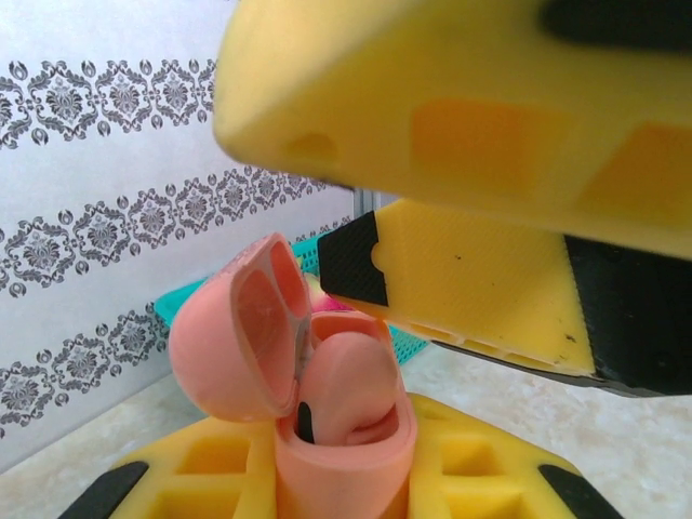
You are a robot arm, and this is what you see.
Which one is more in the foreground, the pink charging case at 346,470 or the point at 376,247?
The pink charging case at 346,470 is closer to the camera.
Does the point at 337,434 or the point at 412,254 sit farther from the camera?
The point at 412,254, it's more distant.
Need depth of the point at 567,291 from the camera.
9.0 cm from the camera.
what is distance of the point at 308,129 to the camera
I'd say 3.7 cm.
